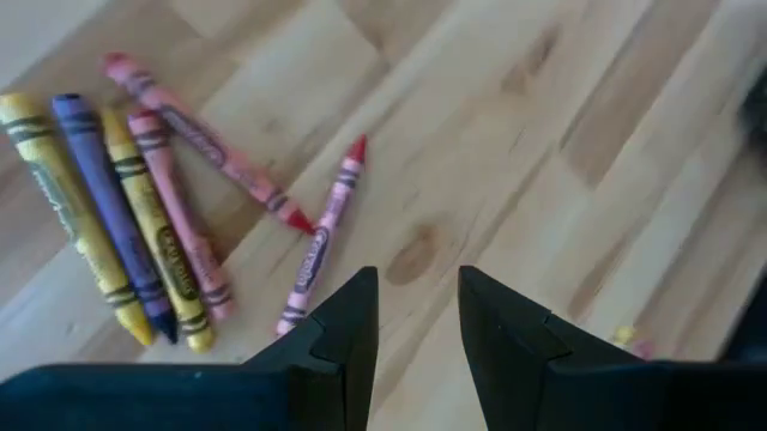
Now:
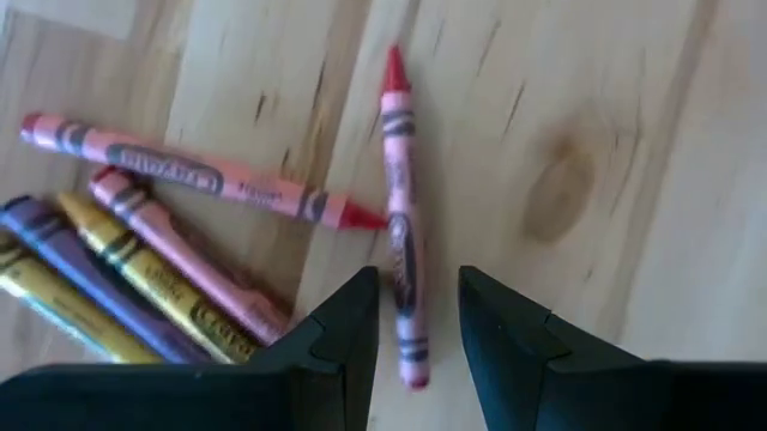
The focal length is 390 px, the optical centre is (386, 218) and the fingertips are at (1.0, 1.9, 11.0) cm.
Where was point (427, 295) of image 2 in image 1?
[317, 286]
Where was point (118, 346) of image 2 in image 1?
[86, 231]
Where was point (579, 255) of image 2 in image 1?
[409, 300]
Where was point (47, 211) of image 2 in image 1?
[88, 114]
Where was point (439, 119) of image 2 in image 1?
[369, 187]
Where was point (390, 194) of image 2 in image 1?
[323, 215]
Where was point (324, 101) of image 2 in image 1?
[311, 143]
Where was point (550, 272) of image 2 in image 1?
[390, 304]
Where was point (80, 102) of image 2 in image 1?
[155, 60]
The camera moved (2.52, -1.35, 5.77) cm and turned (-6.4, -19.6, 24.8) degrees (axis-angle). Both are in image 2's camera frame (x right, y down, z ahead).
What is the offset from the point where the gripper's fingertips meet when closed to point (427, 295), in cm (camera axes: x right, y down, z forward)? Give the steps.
In image 1: (317, 286)
Lens distortion: small
With the camera's turn undone = (317, 286) rotated by (6.4, 19.6, -24.8) degrees = (473, 237)
Shift in y = 237 - 295 = -58 px
Pixels from centre = 237 - 218 = 19 px
Depth = (focal length * move down - pixels from centre * move ahead) / shift = (390 * (-1.35) - 19 * 5.77) / (-58) = (-526.5 - 109.63) / (-58) = -636.13 / (-58) = 11.0 cm
Right of the camera = (x - centre x) * depth / focal length = (427 - 386) * 11.0 / 390 = 1.2 cm
Down from the camera = (y - centre y) * depth / focal length = (295 - 218) * 11.0 / 390 = 2.2 cm
Offset = (right, down, depth) - fingertips = (1.2, 2.2, 11.0) - (1.0, 1.9, 11.0) = (0.2, 0.3, 0.0) cm
Would closing now pinch that exact spot? yes
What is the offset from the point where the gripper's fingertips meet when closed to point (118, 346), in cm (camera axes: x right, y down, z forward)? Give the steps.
In image 1: (86, 231)
Lens distortion: small
With the camera's turn undone = (86, 231) rotated by (6.4, 19.6, -24.8) degrees = (276, 268)
Shift in x = 276 - 118 = 158 px
Pixels from centre = 276 - 386 = -110 px
Depth = (focal length * move right - pixels from centre * move ahead) / shift = (390 * 2.52 - (-110) * 5.77) / 158 = (982.8 - (-634.7)) / 158 = 1617.5 / 158 = 10.2 cm
Right of the camera = (x - centre x) * depth / focal length = (118 - 386) * 10.2 / 390 = -7.0 cm
Down from the camera = (y - centre y) * depth / focal length = (346 - 218) * 10.2 / 390 = 3.3 cm
Offset = (right, down, depth) - fingertips = (-7.0, 3.3, 10.2) - (1.0, 1.9, 11.0) = (-8.0, 1.4, -0.8) cm
Would closing now pinch that exact spot? no
